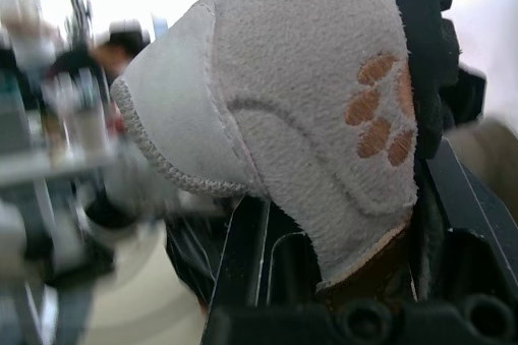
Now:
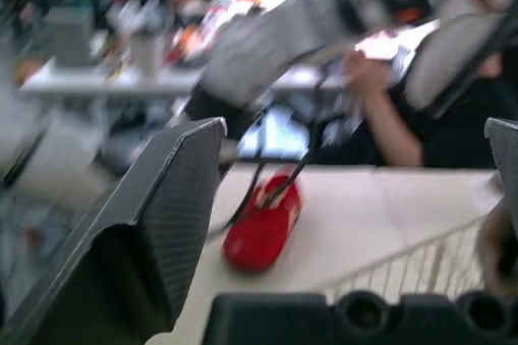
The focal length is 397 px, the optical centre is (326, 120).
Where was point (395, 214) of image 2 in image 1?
hidden
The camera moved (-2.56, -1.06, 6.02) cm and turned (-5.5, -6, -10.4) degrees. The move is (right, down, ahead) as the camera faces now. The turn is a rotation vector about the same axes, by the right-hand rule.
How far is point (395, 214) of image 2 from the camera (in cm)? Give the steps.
Match in image 1: hidden, so can't triangulate
Estimated depth: about 64.4 cm
